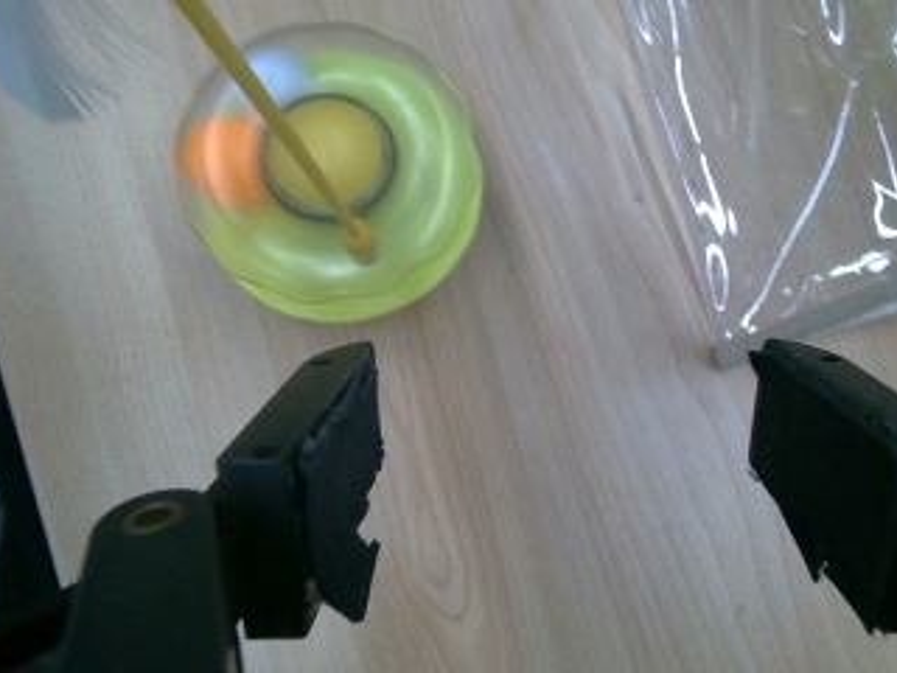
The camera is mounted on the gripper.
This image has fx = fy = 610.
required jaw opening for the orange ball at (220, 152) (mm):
21
